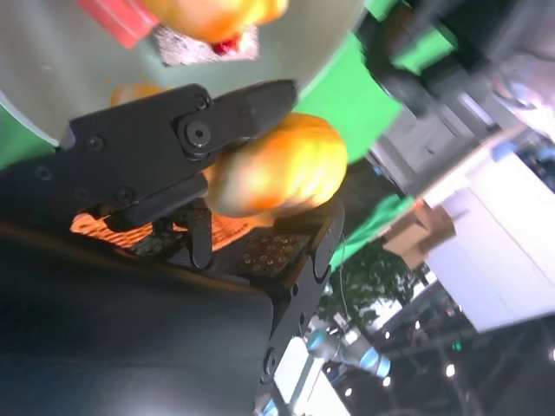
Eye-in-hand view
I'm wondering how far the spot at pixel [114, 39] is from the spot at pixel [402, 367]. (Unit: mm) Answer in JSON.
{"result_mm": 5213}
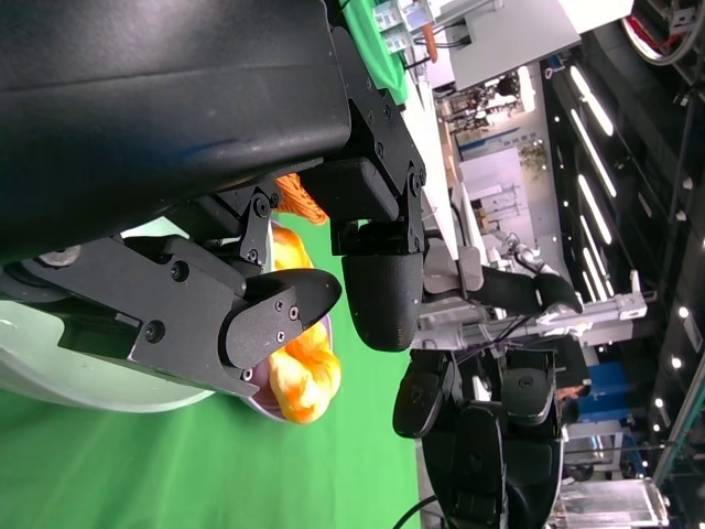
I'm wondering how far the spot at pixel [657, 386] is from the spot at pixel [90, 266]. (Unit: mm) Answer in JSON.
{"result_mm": 6644}
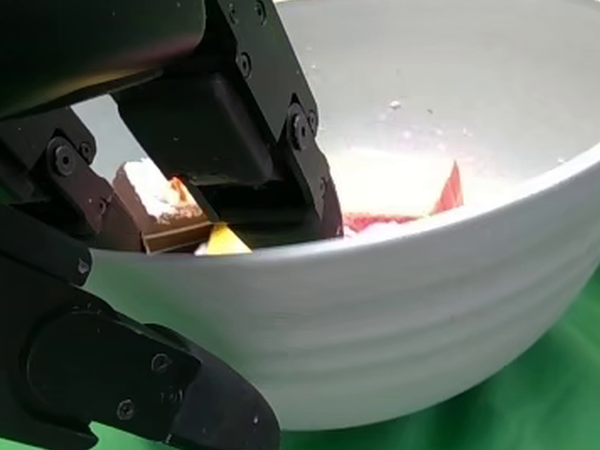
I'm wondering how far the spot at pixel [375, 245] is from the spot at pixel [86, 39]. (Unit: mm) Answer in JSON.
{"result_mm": 67}
